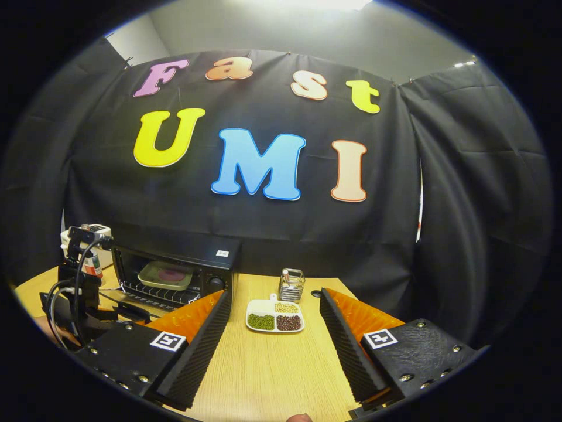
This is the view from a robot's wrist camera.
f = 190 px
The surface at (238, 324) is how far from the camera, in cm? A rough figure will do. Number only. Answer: 39
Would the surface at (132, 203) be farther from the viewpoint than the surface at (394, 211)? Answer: Nope
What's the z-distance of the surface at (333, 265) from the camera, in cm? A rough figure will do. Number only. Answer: 73
